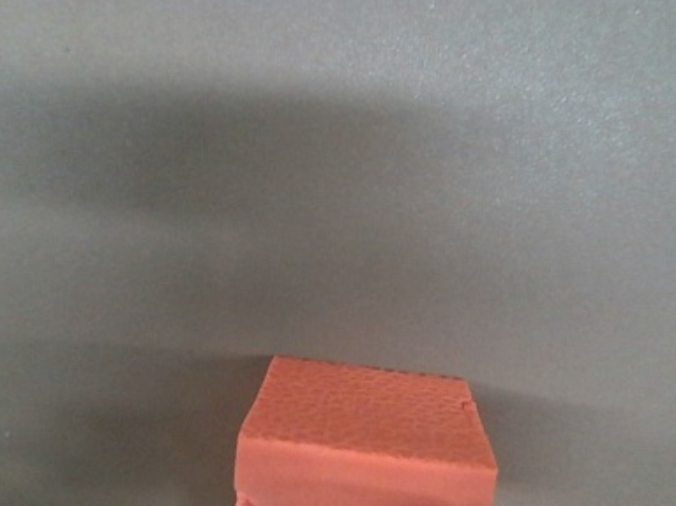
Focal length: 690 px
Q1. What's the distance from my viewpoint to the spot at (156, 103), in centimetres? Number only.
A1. 19.5

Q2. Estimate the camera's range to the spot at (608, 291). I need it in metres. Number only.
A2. 0.198

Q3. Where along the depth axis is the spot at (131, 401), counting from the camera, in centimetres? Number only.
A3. 21.4

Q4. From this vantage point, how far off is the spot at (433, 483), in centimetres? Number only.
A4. 15.2

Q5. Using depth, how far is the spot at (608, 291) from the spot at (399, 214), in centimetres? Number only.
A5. 6.5

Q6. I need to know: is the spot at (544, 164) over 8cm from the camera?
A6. yes

